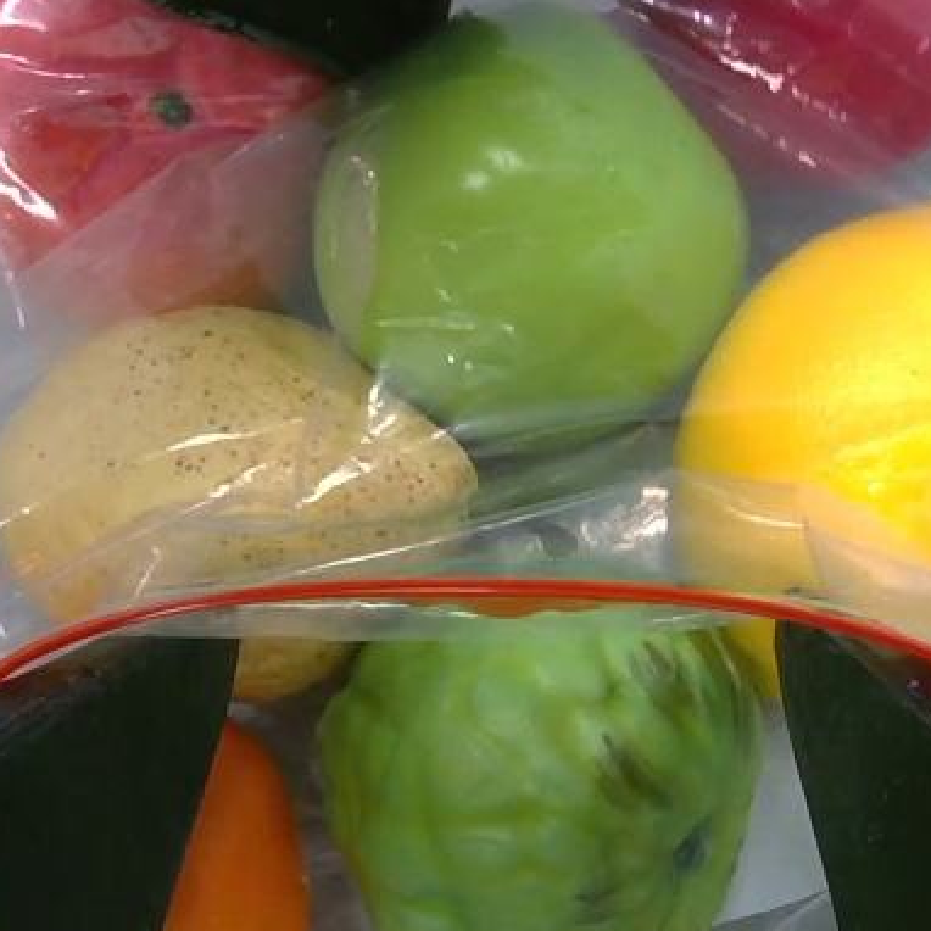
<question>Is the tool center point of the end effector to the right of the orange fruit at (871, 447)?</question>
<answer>no</answer>
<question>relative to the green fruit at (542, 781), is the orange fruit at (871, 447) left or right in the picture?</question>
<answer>right</answer>
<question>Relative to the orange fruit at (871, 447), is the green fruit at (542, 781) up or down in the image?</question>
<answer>down</answer>
